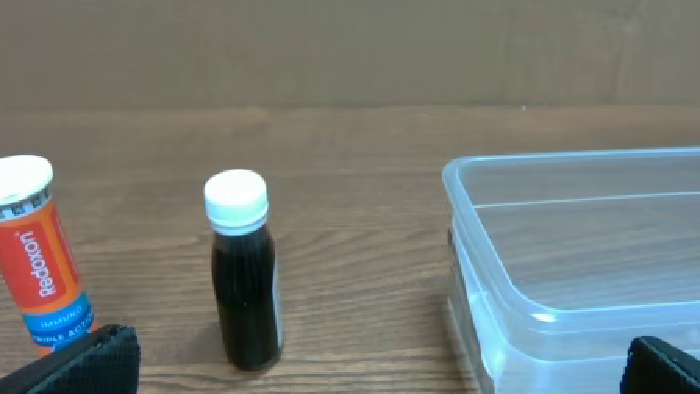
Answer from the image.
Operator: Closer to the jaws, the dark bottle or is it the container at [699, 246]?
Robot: dark bottle
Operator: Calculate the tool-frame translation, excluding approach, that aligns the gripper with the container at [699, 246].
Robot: 22.8 cm right, then 13.1 cm down
